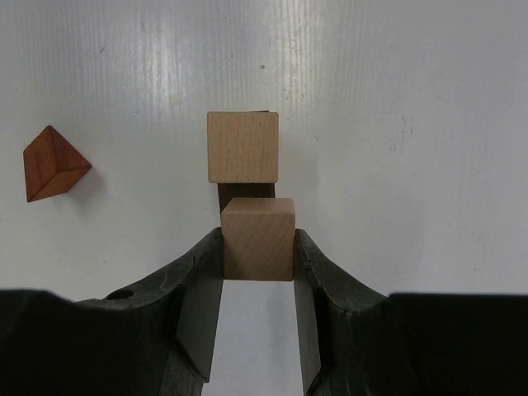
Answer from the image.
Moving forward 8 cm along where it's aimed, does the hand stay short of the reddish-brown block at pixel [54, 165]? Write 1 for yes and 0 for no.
0
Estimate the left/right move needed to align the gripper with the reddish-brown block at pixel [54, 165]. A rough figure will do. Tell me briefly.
From here, 13 cm left.
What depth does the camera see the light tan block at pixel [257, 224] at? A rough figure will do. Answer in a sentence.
Its depth is about 13 cm.
